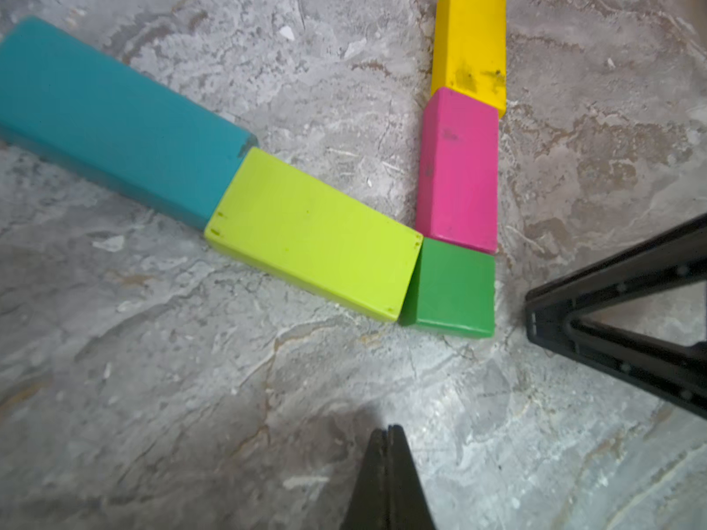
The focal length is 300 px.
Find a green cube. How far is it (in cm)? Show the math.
Location: (453, 289)
Endpoints: (444, 333), (464, 247)
Apparent size = √((464 - 444)² + (333 - 247)²) = 88 px
Real size ≈ 2.9 cm
Depth = focal length × real size / apparent size = 300 × 2.9 / 88 = 9.9 cm
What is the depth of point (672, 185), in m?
0.18
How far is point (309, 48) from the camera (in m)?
0.12
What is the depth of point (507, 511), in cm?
10.8
